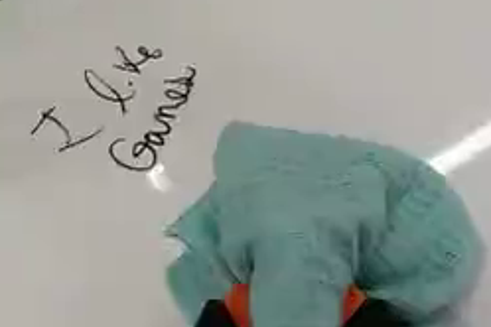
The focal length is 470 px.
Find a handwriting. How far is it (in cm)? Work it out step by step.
Pixel: (139, 158)
Edge pixels: (122, 166), (194, 82)
Apparent span = sqrt((194 - 122)**2 + (166 - 82)**2) = 111 px
True span ~ 7.9 cm
Distance from the camera = focal length * true span / apparent span = 470 * 7.9 / 111 = 33.5 cm
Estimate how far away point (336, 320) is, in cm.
13.7
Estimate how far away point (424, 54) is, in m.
0.308
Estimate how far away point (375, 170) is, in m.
0.164
